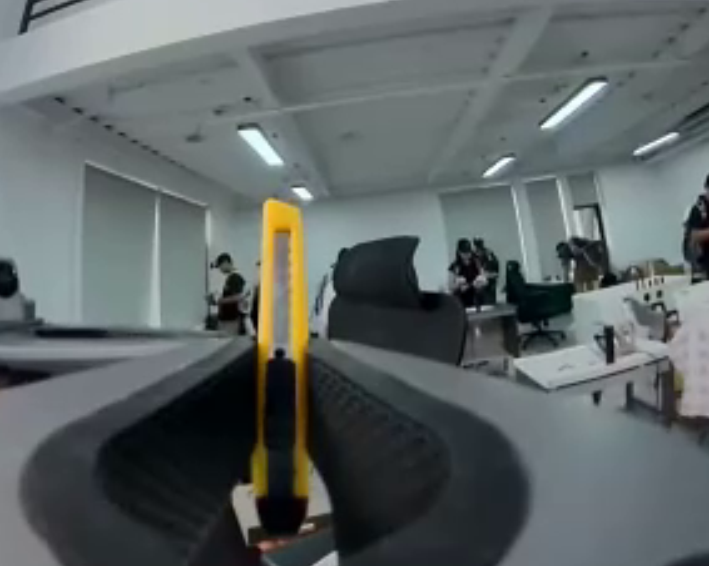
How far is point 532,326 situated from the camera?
4.99 m

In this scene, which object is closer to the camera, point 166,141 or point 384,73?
point 384,73

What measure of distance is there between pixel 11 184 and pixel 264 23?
222.5 centimetres

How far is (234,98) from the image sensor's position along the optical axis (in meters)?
2.77

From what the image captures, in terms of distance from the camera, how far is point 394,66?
2617mm

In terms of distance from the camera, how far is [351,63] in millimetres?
2496

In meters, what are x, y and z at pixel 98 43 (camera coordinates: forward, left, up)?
(1.550, 1.462, 1.295)

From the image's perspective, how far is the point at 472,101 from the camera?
3.37 metres

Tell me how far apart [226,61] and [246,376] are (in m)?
2.73

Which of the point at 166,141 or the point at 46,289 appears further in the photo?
the point at 166,141

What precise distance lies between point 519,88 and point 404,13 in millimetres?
2208

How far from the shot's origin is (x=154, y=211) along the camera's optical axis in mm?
4184

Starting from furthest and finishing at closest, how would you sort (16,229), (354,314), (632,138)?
(632,138)
(16,229)
(354,314)

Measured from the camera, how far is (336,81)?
2753mm

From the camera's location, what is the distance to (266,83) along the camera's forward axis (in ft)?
7.84

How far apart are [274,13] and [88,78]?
127.0 centimetres

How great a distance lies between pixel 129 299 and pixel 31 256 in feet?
4.82

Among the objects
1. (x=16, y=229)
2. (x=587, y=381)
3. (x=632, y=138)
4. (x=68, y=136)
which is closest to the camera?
(x=587, y=381)

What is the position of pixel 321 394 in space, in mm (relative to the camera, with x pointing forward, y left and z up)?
(102, 8, -29)

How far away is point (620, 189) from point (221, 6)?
572.3cm

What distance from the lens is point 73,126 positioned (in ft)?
8.47

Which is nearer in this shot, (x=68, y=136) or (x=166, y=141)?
(x=68, y=136)

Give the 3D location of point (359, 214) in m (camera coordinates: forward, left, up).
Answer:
(4.934, -0.074, 0.883)
